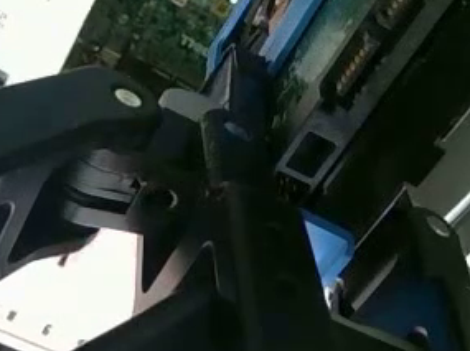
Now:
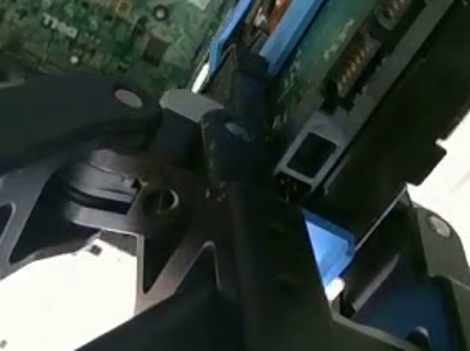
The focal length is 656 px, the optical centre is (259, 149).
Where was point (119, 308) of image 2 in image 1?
hidden
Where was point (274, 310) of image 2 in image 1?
on the gripper
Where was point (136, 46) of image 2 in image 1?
hidden
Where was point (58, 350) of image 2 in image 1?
hidden
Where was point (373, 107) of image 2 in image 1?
moved
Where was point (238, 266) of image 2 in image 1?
on the gripper
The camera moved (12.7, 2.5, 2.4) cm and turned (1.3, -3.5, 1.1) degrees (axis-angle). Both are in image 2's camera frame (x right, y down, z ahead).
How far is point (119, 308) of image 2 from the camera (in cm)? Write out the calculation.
Same point in image 1: hidden, so can't triangulate
Depth ≈ 65.3 cm
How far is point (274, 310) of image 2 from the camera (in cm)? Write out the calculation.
Same point in image 1: it moves with the camera, so can't triangulate
Depth ≈ 8.0 cm
